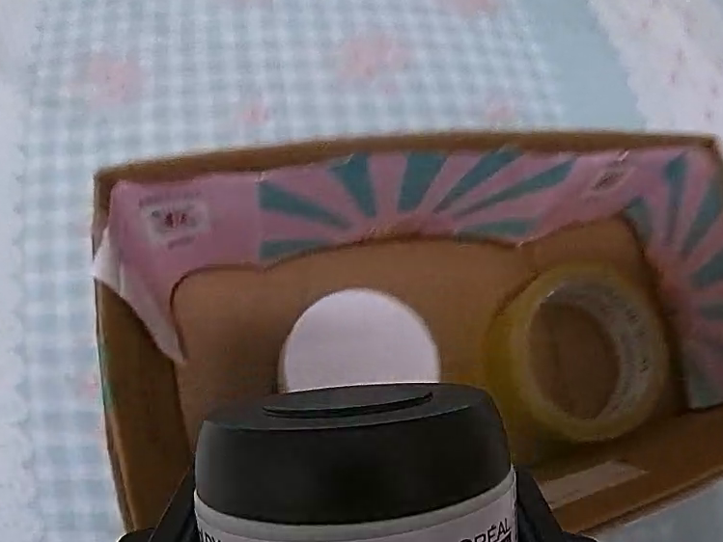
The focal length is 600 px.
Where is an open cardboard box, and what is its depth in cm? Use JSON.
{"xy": [681, 485], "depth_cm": 22.7}
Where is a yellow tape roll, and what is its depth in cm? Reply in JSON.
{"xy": [580, 350], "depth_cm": 33.6}
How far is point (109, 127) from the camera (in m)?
0.327
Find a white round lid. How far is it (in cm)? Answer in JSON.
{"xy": [358, 340], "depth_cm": 26.6}
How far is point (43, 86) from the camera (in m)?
0.326
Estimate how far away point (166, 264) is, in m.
0.282
